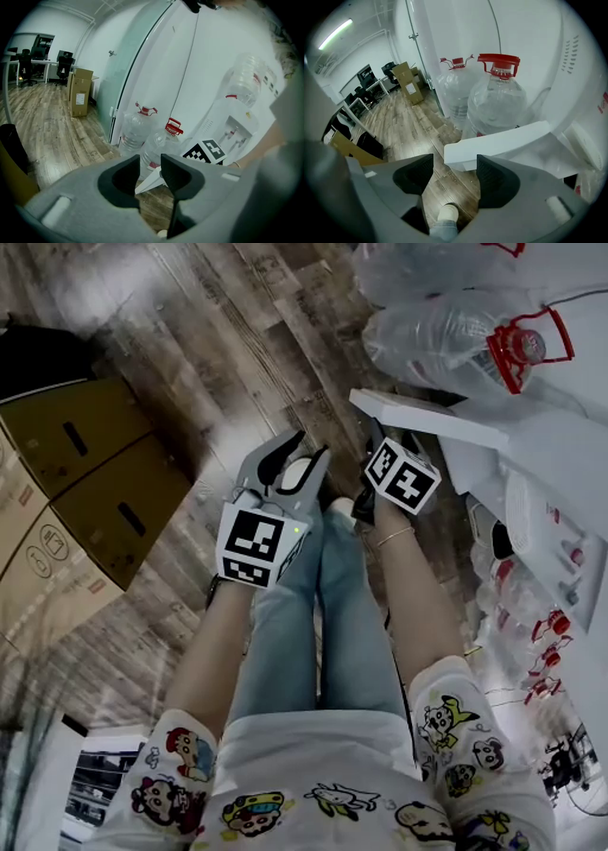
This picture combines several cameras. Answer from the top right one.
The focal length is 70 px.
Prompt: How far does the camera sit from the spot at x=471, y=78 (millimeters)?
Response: The camera is 366 millimeters from the spot at x=471, y=78.

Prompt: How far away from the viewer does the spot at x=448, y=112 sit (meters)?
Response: I'd estimate 0.733 meters.

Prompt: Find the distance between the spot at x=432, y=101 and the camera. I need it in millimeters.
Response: Approximately 1080 millimeters.

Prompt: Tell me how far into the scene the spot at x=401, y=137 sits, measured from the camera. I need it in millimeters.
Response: It's 700 millimeters away.

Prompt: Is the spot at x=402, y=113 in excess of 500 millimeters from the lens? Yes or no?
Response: yes

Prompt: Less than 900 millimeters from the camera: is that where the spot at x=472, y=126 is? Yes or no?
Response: yes

